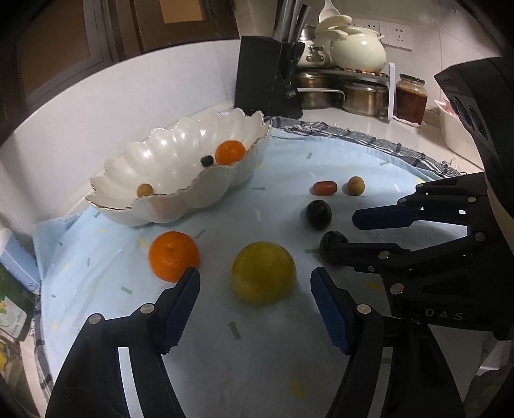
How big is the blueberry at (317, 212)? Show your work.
True size ~ 2.8 cm
Edges: (310, 202), (327, 225)
Apparent size = sqrt((327 - 310)**2 + (225 - 202)**2) = 29 px
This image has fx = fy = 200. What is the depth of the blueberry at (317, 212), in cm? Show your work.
Depth = focal length * true size / apparent size = 200 * 2.8 / 29 = 19.3 cm
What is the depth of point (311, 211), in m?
0.181
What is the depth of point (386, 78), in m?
0.309
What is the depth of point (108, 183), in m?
0.252
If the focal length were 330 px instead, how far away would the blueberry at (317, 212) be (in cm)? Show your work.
Depth = focal length * true size / apparent size = 330 * 2.8 / 29 = 31.9 cm
